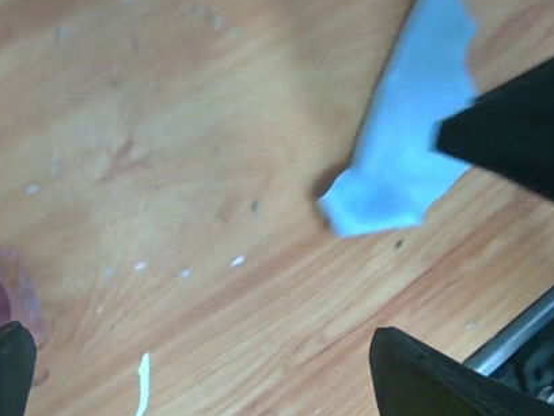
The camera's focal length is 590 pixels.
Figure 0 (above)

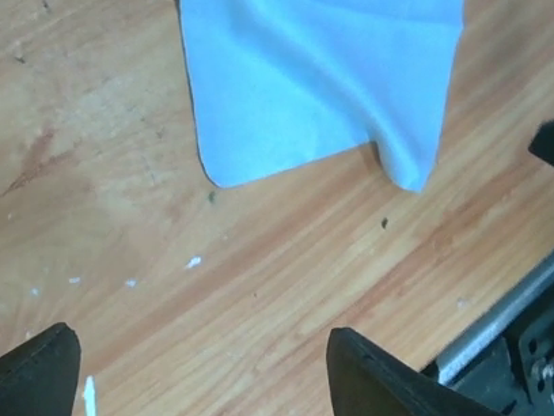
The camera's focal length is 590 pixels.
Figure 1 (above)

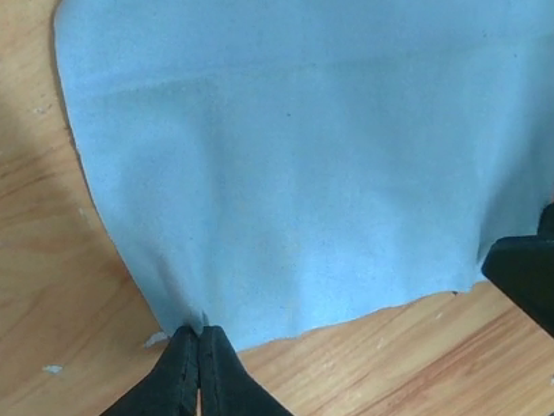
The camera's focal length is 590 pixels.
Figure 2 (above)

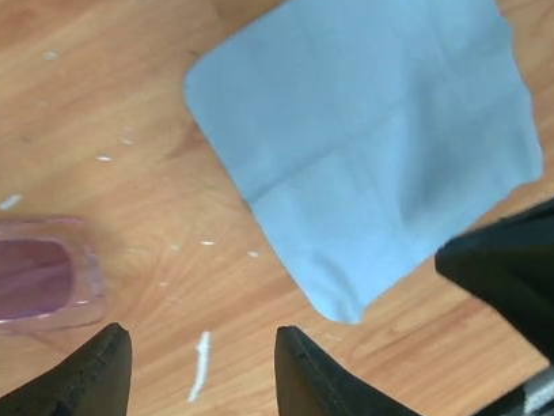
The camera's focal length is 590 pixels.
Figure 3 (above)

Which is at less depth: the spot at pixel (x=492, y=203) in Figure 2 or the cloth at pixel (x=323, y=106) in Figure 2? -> the cloth at pixel (x=323, y=106) in Figure 2
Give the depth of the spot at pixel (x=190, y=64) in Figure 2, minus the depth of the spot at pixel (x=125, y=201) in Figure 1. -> -79mm
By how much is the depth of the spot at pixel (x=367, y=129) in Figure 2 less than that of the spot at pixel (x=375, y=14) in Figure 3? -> 102mm
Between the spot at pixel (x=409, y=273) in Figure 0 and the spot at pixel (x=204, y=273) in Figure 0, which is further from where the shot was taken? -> the spot at pixel (x=409, y=273) in Figure 0
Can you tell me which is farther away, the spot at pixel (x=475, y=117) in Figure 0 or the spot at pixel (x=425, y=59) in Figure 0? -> the spot at pixel (x=425, y=59) in Figure 0
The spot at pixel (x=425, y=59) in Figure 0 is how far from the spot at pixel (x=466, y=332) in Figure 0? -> around 160mm
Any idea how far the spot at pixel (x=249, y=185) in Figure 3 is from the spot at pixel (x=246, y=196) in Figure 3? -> around 5mm
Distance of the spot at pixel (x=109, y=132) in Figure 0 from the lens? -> around 229mm
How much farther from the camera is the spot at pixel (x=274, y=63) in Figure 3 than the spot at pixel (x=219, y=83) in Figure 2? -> 110mm
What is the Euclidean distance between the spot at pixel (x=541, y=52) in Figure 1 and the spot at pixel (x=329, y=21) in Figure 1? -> around 131mm
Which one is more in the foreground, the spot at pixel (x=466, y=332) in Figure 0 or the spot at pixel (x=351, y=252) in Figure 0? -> the spot at pixel (x=351, y=252) in Figure 0
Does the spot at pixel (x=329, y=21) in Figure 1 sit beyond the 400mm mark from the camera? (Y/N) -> N
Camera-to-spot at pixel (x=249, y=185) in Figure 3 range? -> around 243mm
